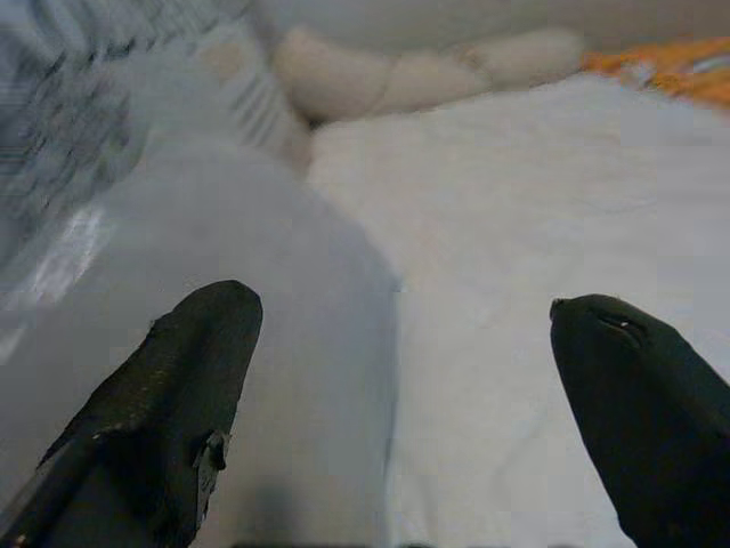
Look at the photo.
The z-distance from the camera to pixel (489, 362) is 37.8 centimeters.
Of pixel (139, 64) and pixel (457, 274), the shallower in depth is pixel (139, 64).
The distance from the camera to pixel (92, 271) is 19.7 centimeters.
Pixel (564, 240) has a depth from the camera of 51.6 centimeters.
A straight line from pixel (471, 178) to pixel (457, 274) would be 25.8 centimeters long.
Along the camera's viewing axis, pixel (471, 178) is 69.6 centimeters out.
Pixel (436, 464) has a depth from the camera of 30.6 centimeters.
